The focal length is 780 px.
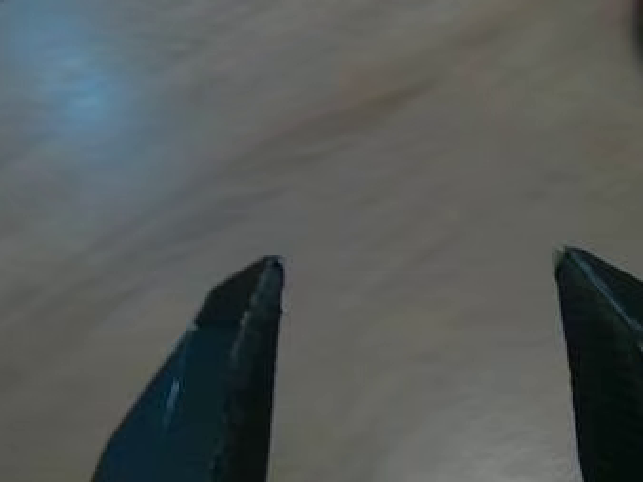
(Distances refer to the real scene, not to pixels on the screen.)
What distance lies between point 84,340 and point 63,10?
0.629 ft

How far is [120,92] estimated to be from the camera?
30.4 cm

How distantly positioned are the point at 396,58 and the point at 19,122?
0.15 metres

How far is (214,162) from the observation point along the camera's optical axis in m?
0.27

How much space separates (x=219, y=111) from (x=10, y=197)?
0.08 meters

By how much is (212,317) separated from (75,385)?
0.14 metres

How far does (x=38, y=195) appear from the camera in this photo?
271 millimetres

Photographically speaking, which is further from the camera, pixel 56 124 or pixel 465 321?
pixel 56 124

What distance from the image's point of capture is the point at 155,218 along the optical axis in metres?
0.25

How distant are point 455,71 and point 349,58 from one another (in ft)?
0.14

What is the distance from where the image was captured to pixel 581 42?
0.909 feet

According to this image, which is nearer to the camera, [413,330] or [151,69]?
[413,330]

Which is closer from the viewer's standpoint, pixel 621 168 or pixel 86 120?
pixel 621 168

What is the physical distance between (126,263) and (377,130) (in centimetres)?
9.4

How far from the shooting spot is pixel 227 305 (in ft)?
0.30

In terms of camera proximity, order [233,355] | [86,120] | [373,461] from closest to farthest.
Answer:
[233,355] → [373,461] → [86,120]

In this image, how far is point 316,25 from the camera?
1.025 feet

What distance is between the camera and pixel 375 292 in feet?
0.72

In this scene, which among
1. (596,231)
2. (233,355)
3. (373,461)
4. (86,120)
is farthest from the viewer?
(86,120)

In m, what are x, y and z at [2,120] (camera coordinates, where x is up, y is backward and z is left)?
(0.047, -0.304, 0.125)

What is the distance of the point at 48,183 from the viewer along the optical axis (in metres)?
0.27

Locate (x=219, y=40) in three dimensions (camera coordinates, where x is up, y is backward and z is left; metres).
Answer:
(0.082, -0.316, 0.042)

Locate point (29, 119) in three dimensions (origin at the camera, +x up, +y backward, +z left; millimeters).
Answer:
(48, -302, 114)
